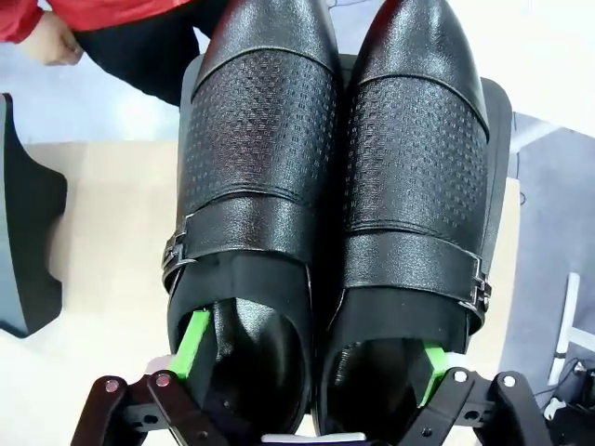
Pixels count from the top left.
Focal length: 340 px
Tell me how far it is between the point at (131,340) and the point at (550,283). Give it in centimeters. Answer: Around 145.9 centimeters.
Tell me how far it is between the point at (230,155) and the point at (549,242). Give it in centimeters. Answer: Around 145.6 centimeters.
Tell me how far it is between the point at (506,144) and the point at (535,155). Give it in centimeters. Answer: Around 130.3 centimeters.
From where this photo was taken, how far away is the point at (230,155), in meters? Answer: The point at (230,155) sits about 0.113 meters away.
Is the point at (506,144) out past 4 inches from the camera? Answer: Yep
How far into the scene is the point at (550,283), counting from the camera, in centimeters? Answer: Depth: 110.4 centimeters.
